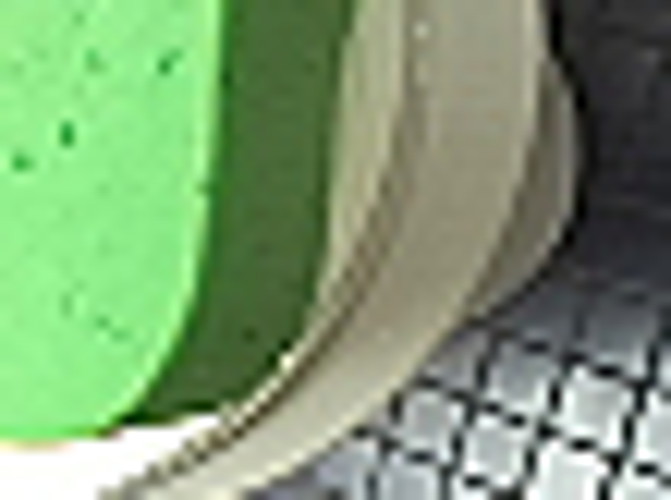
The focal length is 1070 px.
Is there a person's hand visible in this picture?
No

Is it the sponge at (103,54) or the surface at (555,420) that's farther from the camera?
The surface at (555,420)

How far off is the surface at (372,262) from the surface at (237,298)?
6.4 cm

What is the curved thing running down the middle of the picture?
A beige curved rim

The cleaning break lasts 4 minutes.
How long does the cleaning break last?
4 minutes

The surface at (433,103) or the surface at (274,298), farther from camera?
The surface at (433,103)

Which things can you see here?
A green sponge-like block, a beige curved rim, a grid of grey squares

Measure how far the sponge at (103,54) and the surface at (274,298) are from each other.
6.6 cm

